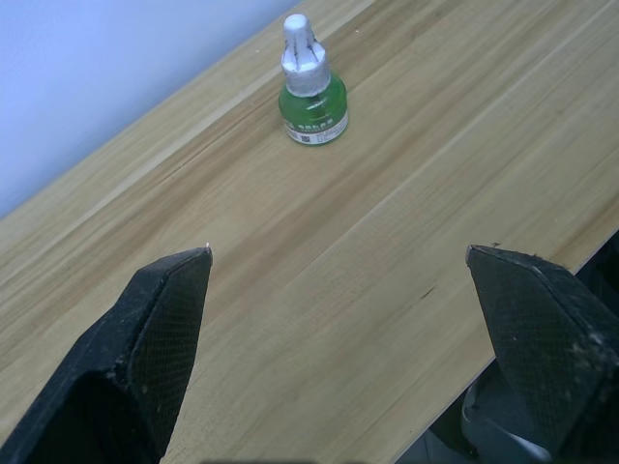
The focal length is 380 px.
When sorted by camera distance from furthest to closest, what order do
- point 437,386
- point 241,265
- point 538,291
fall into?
point 241,265 > point 437,386 > point 538,291

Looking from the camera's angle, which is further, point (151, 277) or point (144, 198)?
point (144, 198)

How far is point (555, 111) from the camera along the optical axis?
24.9 cm

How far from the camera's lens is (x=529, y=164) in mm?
237

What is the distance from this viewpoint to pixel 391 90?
283mm

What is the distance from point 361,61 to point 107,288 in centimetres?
25.3

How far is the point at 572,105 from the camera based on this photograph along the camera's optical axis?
24.8 centimetres

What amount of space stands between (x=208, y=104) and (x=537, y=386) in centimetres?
30.4

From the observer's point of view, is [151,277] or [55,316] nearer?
[151,277]

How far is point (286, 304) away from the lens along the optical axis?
0.229 metres

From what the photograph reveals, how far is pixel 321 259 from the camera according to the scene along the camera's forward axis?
0.775ft

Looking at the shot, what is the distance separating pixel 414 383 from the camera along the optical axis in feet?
0.655

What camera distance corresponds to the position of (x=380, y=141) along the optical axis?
26.6 centimetres

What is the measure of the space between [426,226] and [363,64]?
148mm

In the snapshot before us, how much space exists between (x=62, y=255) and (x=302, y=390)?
20.2 cm

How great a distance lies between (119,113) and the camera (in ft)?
0.999

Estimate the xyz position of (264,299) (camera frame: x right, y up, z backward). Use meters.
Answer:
(-0.025, -0.043, -0.233)

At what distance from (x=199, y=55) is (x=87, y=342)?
1.014 feet

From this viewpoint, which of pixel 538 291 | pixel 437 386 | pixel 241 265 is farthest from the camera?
pixel 241 265

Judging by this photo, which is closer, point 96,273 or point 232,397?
point 232,397

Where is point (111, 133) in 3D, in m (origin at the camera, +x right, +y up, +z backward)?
(-0.157, 0.077, -0.310)

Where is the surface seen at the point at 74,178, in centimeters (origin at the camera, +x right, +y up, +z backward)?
(-18.3, 4.0, -30.4)

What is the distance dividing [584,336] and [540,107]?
0.243 metres
